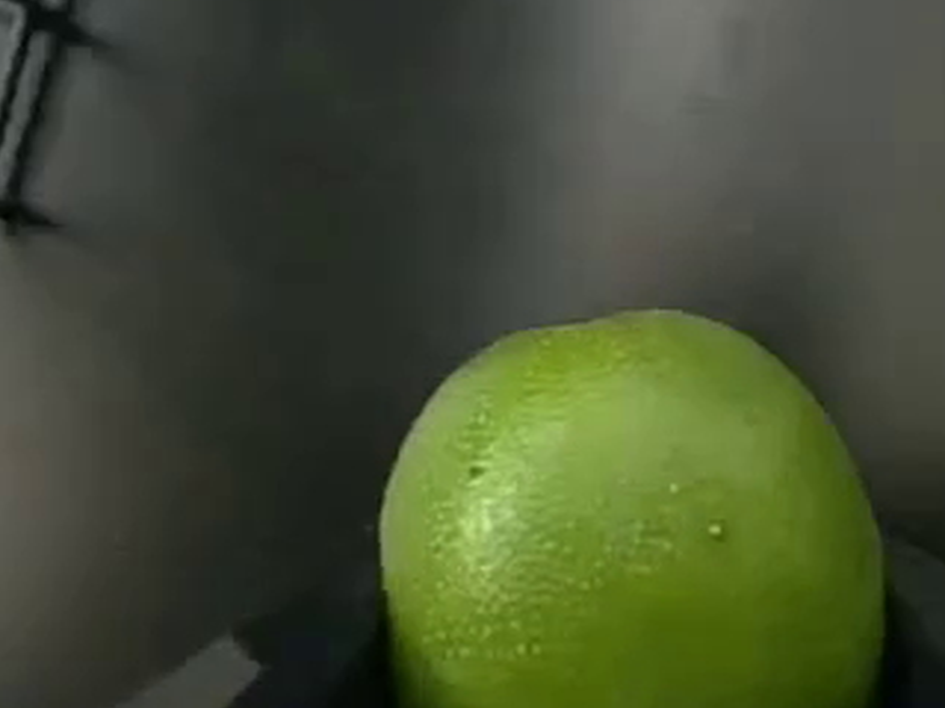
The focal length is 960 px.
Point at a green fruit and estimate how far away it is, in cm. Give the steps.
Position in the image: (630, 553)
Endpoints: (395, 644), (881, 580)
Span in pixels = sqrt((881 - 395)**2 + (644 - 580)**2) = 490 px
Actual span ~ 4.1 cm
Depth = focal length * actual span / span in pixels = 960 * 4.1 / 490 = 8.0 cm
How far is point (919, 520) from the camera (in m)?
0.111
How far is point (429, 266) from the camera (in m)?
0.120
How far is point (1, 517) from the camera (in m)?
0.131
